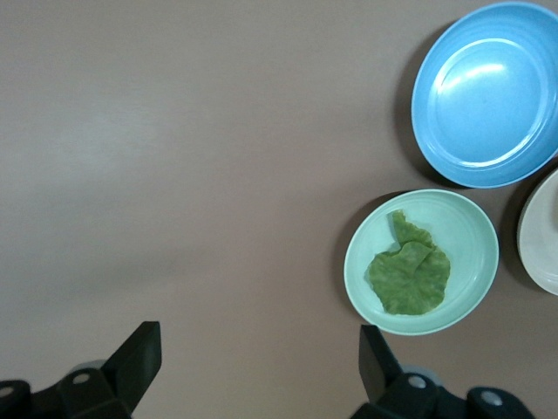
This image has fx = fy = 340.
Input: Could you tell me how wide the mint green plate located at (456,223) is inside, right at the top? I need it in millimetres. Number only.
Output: 192
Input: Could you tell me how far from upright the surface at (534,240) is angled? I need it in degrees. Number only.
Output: 82
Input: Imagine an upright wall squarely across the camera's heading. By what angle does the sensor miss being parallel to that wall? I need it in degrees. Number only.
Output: 76
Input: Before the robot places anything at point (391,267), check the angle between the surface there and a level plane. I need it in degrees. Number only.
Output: 10
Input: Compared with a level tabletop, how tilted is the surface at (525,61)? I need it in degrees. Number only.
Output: 5
